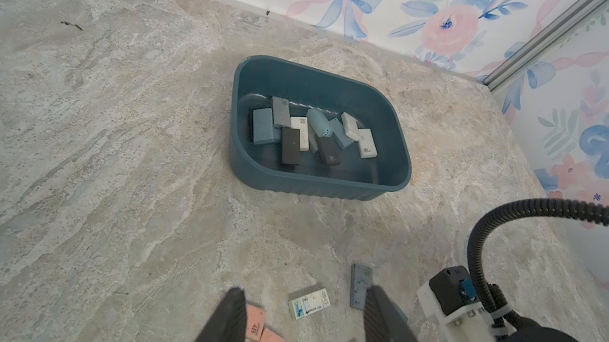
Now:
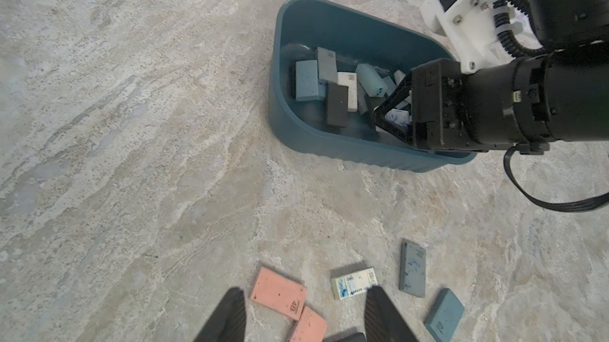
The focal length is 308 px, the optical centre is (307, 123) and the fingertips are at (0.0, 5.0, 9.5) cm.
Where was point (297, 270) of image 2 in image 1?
[258, 296]
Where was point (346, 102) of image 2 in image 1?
[298, 143]
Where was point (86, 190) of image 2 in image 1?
[60, 237]
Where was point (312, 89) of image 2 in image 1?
[268, 133]
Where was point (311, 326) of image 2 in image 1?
out of view
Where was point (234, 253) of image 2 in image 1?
[200, 285]
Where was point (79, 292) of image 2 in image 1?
[53, 331]
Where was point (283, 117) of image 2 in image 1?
[242, 159]
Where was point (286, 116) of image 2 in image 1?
[244, 158]
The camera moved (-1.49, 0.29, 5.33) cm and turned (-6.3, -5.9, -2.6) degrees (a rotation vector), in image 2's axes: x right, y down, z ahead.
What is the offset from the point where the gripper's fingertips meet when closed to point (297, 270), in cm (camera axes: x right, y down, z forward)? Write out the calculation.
Match in image 1: (258, 296)
Lens distortion: small, but non-square pixels can throw off triangulation
Estimated depth ≈ 27.6 cm
Right of the camera ≈ -0.9 cm
Down from the camera ≈ 12.3 cm
Offset = (right, down, depth) - fingertips = (-0.9, 12.3, 27.6) - (0.0, 5.0, 9.5) = (-0.9, 7.3, 18.1) cm
Would the fingertips close on that exact spot? no
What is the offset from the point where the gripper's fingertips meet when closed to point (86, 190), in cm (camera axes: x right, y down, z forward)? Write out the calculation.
Match in image 1: (60, 237)
Lens distortion: small
Without the rotation = (60, 237) rotated by (6.3, 5.9, 2.6) degrees = (111, 184)
Shift in x = 111 - 86 = 25 px
Pixels from centre = 111 - 307 = -196 px
Depth = (focal length · move right - pixels from centre · move ahead) / shift = (308 · (-1.49) - (-196) · 5.33) / 25 = (-458.92 - (-1044.68)) / 25 = 585.76 / 25 = 23.4 cm
Right of the camera ≈ -16.8 cm
Down from the camera ≈ 4.7 cm
Offset = (right, down, depth) - fingertips = (-16.8, 4.7, 23.4) - (0.0, 5.0, 9.5) = (-16.8, -0.3, 13.9) cm
Would the fingertips close on that exact spot? no
